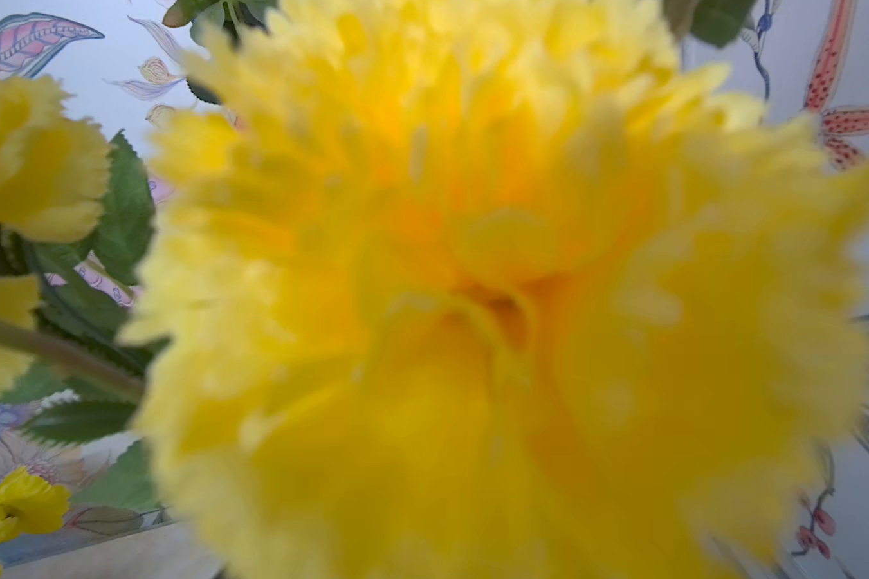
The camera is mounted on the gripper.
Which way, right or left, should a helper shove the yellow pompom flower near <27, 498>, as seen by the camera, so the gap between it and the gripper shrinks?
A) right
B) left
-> A
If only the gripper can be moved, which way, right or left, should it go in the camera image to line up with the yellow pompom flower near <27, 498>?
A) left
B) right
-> A
